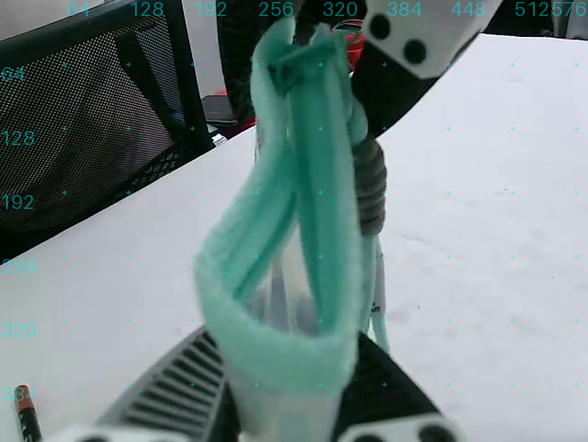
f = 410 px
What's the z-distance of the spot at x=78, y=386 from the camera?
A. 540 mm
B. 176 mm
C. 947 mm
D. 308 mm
D
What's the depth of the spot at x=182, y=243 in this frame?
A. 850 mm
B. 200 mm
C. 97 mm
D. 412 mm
D
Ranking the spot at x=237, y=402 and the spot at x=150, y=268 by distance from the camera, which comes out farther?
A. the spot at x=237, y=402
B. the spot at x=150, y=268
B
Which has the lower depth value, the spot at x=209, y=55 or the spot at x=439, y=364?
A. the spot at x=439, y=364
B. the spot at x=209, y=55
A
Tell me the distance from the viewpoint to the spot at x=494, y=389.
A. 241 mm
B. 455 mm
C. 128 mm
A
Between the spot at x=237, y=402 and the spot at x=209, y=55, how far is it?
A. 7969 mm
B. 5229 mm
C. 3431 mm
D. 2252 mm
D
